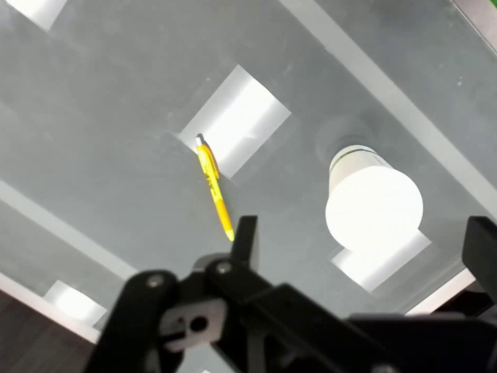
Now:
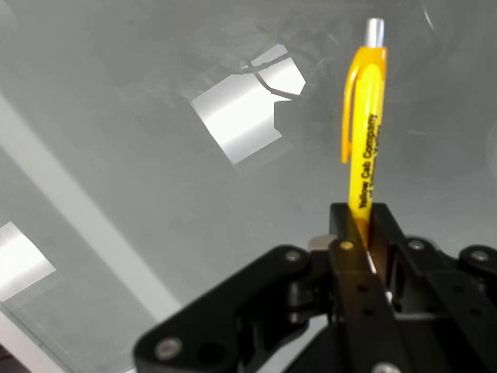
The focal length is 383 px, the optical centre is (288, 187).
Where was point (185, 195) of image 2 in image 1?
[145, 229]
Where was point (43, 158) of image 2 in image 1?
[72, 231]
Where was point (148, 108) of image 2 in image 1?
[113, 195]
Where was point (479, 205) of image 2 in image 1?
[285, 194]
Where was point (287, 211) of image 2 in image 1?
[196, 223]
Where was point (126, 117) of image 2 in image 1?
[105, 201]
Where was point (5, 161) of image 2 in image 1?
[55, 237]
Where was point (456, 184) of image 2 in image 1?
[269, 188]
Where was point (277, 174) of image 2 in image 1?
[184, 208]
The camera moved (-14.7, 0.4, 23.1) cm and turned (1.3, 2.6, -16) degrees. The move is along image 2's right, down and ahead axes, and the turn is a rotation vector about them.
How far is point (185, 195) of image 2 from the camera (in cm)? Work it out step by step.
In image 1: (145, 229)
Lens distortion: small
Without the rotation = (145, 229) rotated by (-1.3, -2.6, 16) degrees = (117, 194)
Shift in x = 117 - 185 = -68 px
Pixels from centre = 117 - 288 = -171 px
Depth = (focal length * move right - pixels from centre * move ahead) / shift = (383 * (-14.7) - (-171) * 23.1) / (-68) = (-5630.1 - (-3950.1)) / (-68) = -1680 / (-68) = 24.7 cm
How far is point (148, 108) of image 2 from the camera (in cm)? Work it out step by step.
In image 1: (113, 195)
Lens distortion: small
Without the rotation = (113, 195) rotated by (-1.3, -2.6, 16) degrees = (95, 152)
Shift in x = 95 - 148 = -53 px
Pixels from centre = 95 - 288 = -193 px
Depth = (focal length * move right - pixels from centre * move ahead) / shift = (383 * (-14.7) - (-193) * 23.1) / (-53) = (-5630.1 - (-4458.3)) / (-53) = -1171.8 / (-53) = 22.1 cm
